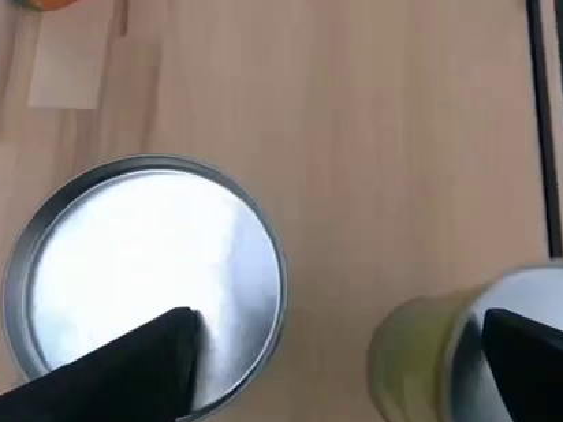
Project the fingertip-to-can @ (x=149, y=239) vector onto the approach axis: how long is it, in inches? Use a full sentence.
Along where the gripper points, the separation between its tips and the can @ (x=149, y=239) is 0.5 in.
The gripper should point straight at the can @ (x=149, y=239). How far must it move in each in-plane direction, in inches? Use a full sentence.
You point straight at the can @ (x=149, y=239) after moving 2.0 in to the left and 0.7 in up.
